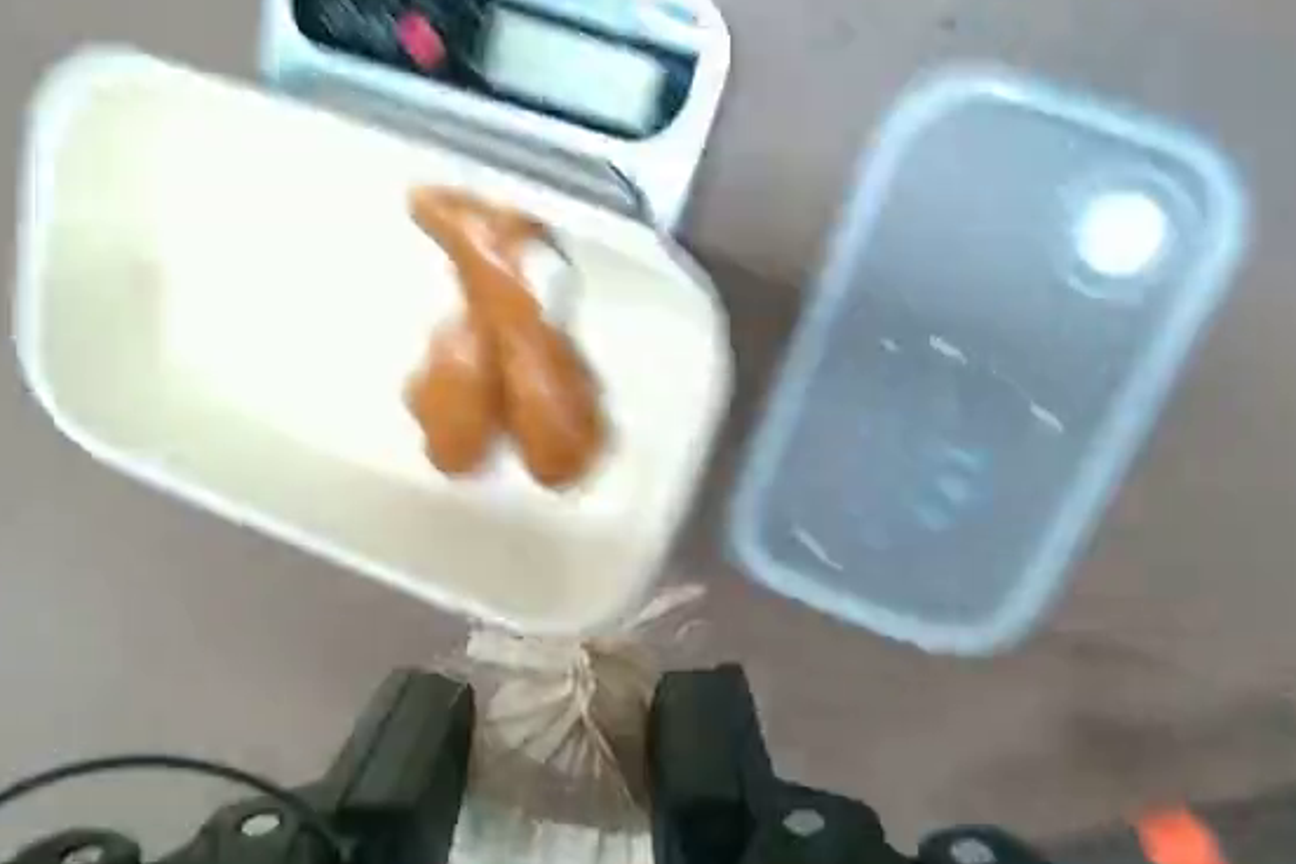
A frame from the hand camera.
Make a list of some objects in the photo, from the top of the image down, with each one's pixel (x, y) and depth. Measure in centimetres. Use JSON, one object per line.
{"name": "translucent plastic lid", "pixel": [1017, 278], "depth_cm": 29.0}
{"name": "white plastic container", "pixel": [228, 294], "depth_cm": 30.2}

